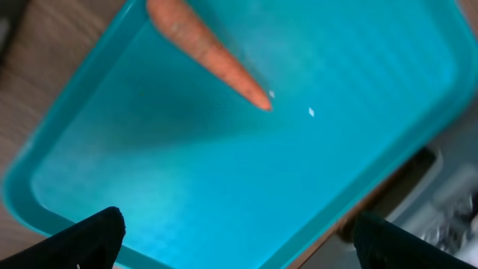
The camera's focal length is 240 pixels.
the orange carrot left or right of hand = Left
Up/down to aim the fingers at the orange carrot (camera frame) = Up
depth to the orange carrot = 17.3 cm
